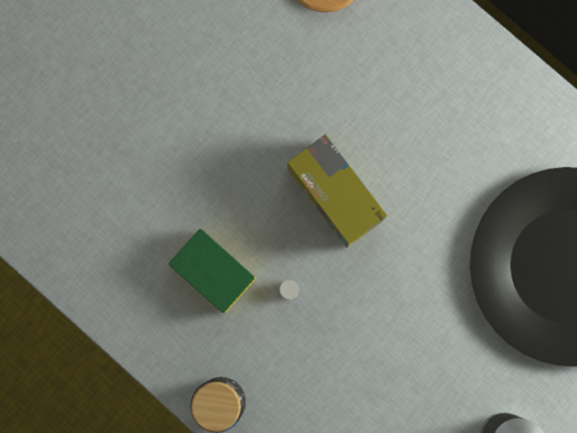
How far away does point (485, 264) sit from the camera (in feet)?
4.898

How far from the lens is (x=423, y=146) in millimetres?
1522

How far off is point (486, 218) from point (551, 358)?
0.201 meters

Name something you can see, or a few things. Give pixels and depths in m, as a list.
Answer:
- box [335,190]: 1.447 m
- sponge [212,271]: 1.473 m

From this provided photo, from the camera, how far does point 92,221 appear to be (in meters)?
1.516

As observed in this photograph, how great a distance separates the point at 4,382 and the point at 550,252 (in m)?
1.305

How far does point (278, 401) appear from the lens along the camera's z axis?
4.893 ft

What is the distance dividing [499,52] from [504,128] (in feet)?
0.342

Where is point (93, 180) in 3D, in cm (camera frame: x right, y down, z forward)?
(-26.3, -4.8, 152.1)

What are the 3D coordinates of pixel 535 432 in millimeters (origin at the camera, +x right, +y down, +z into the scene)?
(296, 259, 1352)

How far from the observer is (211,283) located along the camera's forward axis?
1472 mm

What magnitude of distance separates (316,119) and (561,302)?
407mm

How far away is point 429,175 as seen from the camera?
4.982 feet

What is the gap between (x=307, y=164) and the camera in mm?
1450

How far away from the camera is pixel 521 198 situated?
150.1 centimetres
